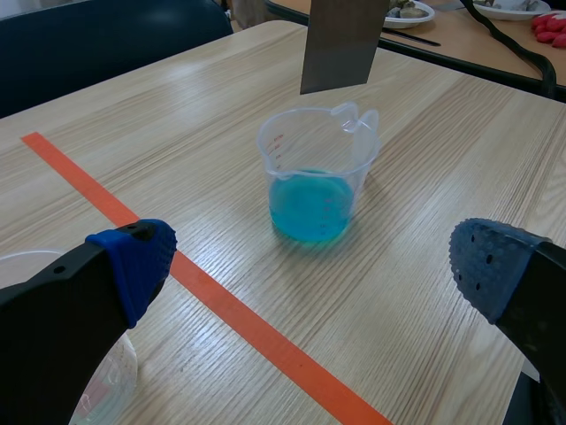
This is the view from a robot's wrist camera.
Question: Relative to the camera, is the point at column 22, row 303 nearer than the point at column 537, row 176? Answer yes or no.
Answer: Yes

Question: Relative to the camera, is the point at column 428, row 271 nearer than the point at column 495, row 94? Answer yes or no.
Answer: Yes

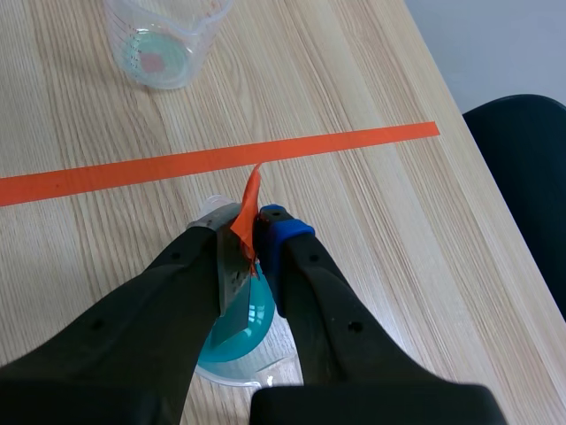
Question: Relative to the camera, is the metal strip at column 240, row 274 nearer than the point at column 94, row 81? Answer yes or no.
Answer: Yes

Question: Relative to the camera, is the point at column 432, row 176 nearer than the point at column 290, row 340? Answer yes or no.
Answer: No

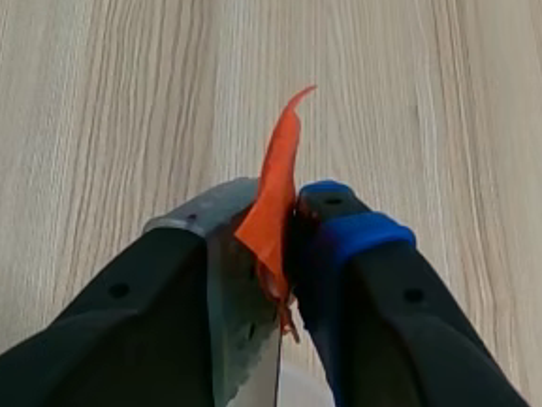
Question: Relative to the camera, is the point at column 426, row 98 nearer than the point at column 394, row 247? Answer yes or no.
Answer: No

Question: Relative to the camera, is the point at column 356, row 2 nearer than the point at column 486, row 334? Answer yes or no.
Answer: No

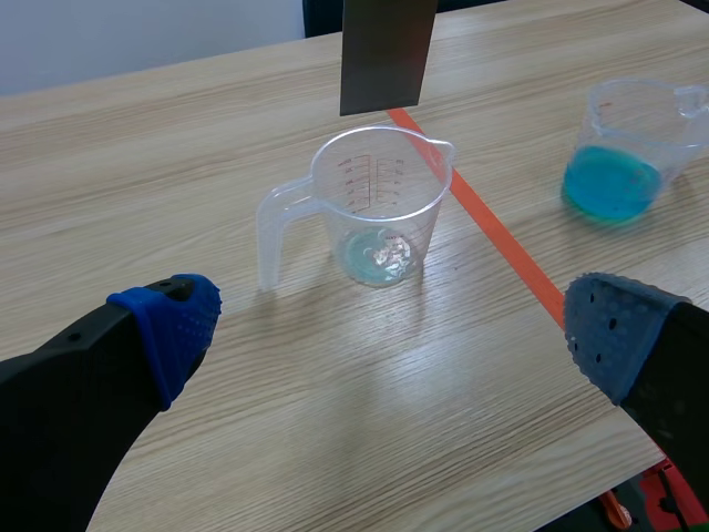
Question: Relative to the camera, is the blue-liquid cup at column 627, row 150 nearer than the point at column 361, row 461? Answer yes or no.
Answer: No

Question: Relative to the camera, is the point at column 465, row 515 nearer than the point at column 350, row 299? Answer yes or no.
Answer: Yes

